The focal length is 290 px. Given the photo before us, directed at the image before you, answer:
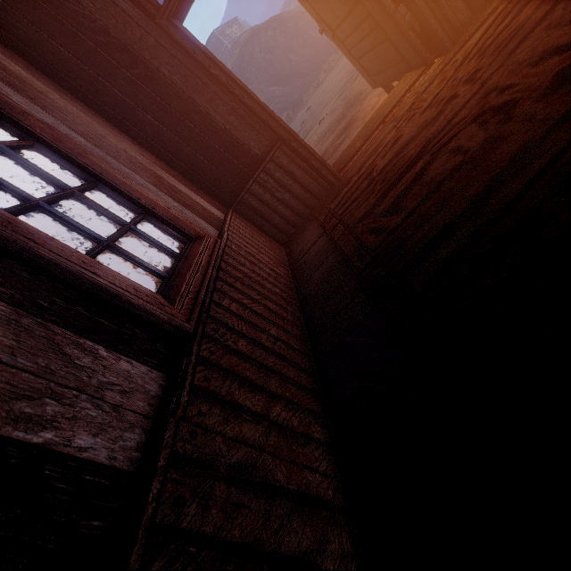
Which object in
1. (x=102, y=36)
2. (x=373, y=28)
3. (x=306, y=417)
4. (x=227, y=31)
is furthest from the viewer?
(x=227, y=31)

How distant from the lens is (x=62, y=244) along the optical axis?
1154 mm

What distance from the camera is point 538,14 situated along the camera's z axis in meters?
1.96

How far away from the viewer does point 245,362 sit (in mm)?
1408

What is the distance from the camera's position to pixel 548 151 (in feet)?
4.23

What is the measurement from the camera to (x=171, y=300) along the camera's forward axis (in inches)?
53.0

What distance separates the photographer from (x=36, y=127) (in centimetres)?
173

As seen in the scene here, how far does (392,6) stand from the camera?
2.82 m

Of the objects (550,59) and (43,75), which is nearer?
(550,59)

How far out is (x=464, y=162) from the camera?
5.65 feet

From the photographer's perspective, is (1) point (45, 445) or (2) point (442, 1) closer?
(1) point (45, 445)

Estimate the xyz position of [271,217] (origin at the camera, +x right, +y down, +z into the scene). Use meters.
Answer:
(-0.17, -0.85, 3.54)

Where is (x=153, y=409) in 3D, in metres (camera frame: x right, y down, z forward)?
(-0.44, 0.42, 0.96)

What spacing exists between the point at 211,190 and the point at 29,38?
199cm

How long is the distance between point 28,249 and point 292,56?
3664cm

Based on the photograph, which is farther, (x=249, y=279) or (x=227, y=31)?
(x=227, y=31)

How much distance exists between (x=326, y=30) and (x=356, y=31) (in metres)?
0.70

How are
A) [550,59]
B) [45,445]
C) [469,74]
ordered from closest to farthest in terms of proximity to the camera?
[45,445]
[550,59]
[469,74]

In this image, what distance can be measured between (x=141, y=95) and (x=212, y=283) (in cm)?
241

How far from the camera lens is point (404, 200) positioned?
6.66ft

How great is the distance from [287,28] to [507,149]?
127 ft

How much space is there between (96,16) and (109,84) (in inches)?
19.9

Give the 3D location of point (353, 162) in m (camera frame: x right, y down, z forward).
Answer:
(0.81, -1.46, 3.40)
